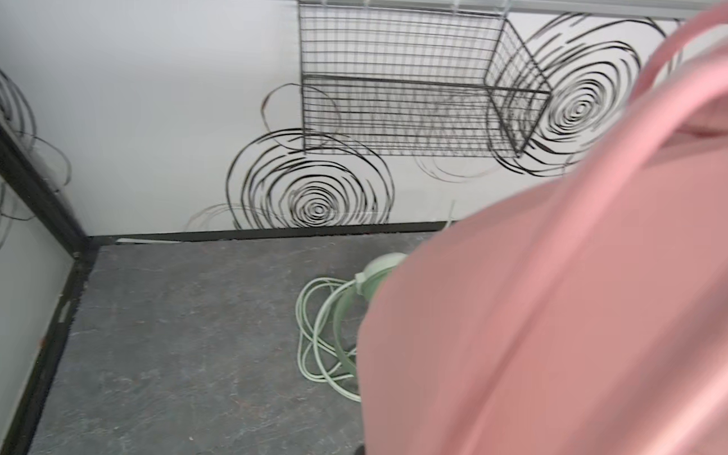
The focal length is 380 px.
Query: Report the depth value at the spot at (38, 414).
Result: Roughly 52.7 centimeters
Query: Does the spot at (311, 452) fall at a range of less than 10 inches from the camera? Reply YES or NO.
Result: NO
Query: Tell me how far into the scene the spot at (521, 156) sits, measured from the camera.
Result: Roughly 71.4 centimeters
